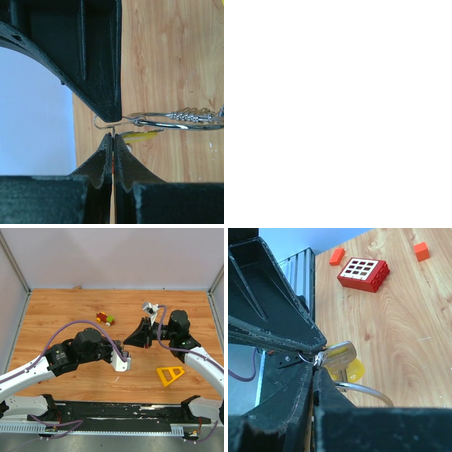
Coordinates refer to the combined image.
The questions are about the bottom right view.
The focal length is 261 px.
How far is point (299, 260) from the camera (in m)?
0.770
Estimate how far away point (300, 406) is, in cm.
8.7
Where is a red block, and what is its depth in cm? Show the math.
Pixel: (366, 282)
Edge pixels: (360, 290), (366, 259)
Span in the image = sqrt((366 - 360)**2 + (290 - 259)**2) = 32 px
Physical span ~ 7.1 cm
Depth = focal length * physical span / span in the image = 261 * 7.1 / 32 = 57.9 cm
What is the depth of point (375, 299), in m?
0.543
